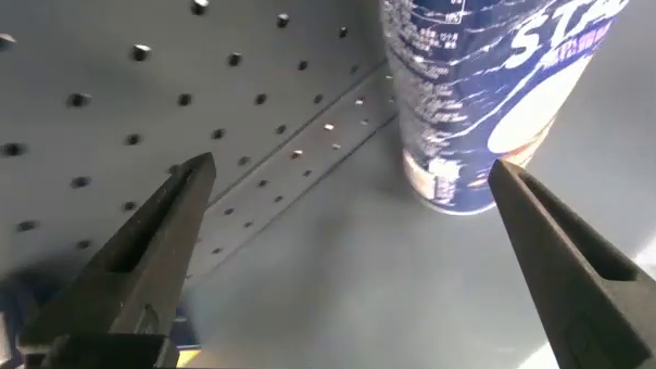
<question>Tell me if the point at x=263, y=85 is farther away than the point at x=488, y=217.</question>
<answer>no</answer>
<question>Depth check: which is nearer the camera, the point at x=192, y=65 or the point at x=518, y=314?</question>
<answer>the point at x=192, y=65</answer>
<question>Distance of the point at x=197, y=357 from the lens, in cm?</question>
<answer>21 cm</answer>
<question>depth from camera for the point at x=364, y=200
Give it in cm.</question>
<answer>22 cm</answer>
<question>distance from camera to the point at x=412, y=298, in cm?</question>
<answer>20 cm</answer>
